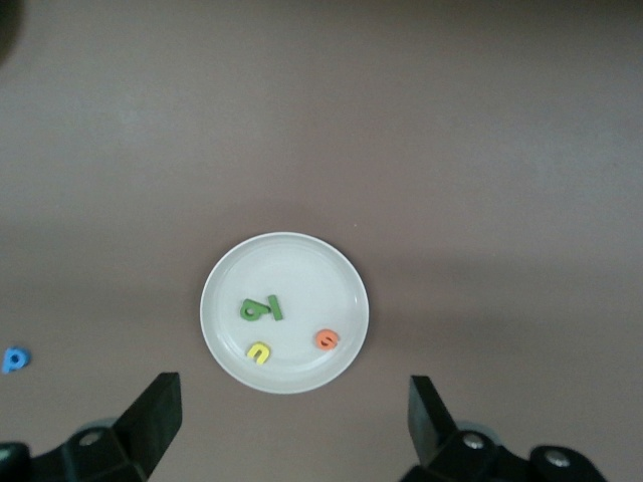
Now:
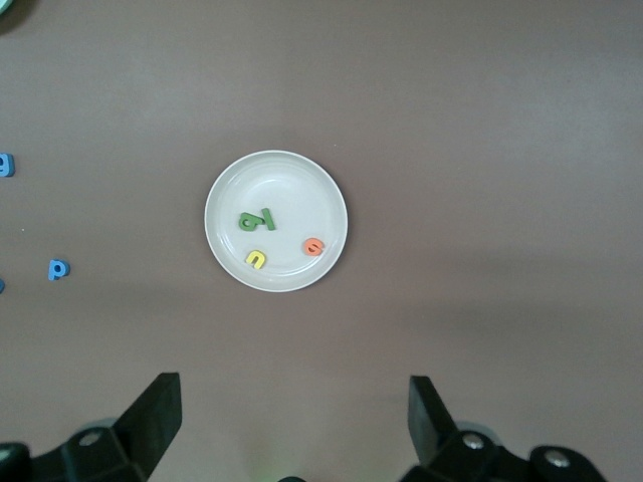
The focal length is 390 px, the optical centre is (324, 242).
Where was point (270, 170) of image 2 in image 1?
[280, 252]
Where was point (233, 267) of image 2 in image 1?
[231, 363]
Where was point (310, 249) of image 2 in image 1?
[323, 342]
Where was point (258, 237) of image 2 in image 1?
[262, 327]
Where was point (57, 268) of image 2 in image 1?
[14, 359]
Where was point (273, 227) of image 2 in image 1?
[281, 316]
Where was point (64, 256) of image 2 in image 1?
[25, 345]
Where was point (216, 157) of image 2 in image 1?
[216, 234]
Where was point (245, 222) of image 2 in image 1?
[248, 310]
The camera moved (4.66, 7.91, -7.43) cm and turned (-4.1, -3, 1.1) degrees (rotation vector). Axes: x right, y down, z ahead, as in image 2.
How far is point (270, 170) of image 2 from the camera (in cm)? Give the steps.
Match in image 1: (280, 252)
Lens distortion: small
With the camera's turn undone = (280, 252) rotated by (4.1, 3, -1.1) degrees = (300, 225)
Disparity in y = 225 − 170 = 55 px
Pixels from centre = 225 − 242 = -17 px
Depth = (focal length × move down − pixels from centre × move ahead) / disparity = (390 × 7.91 − (-17) × (-7.43)) / 55 = (3084.9 − 126.31) / 55 = 2958.59 / 55 = 53.8 cm
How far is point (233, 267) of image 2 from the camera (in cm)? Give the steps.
Match in image 1: (231, 363)
Lens distortion: small
With the camera's turn undone = (231, 363) rotated by (4.1, 3, -1.1) degrees = (256, 333)
Disparity in y = 333 − 267 = 66 px
Pixels from centre = 333 − 242 = 91 px
Depth = (focal length × move down − pixels from centre × move ahead) / disparity = (390 × 7.91 − 91 × (-7.43)) / 66 = (3084.9 − (-676.13)) / 66 = 3761.03 / 66 = 57.0 cm
